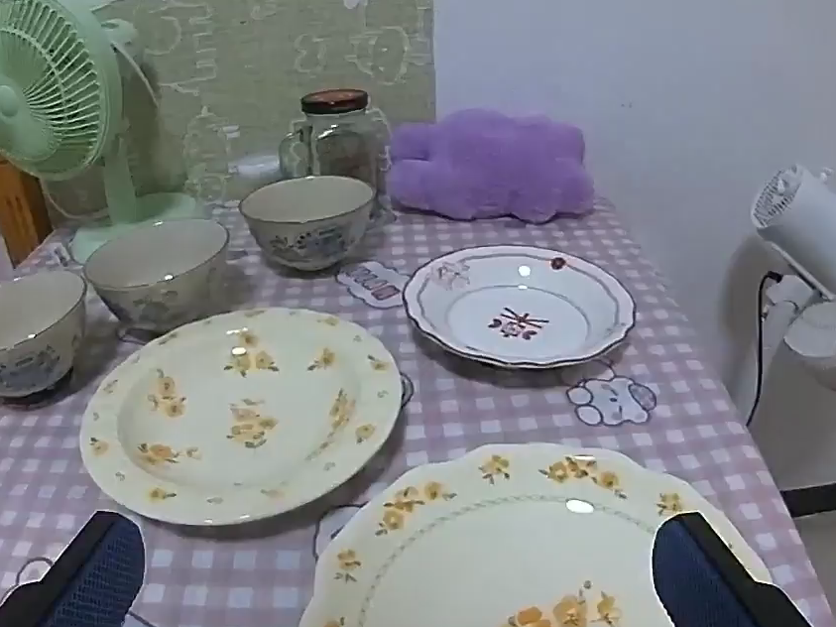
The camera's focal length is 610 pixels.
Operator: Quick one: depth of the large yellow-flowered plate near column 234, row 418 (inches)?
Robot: That's 15.6in.
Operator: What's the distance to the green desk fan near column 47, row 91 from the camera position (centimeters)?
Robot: Depth: 46.6cm.
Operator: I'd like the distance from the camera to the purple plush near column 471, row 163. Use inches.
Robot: About 25.0in from the camera.
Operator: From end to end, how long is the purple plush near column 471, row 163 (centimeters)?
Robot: Somewhere around 21.5cm.
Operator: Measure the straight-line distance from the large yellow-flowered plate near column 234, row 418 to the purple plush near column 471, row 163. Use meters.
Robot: approx 0.390m
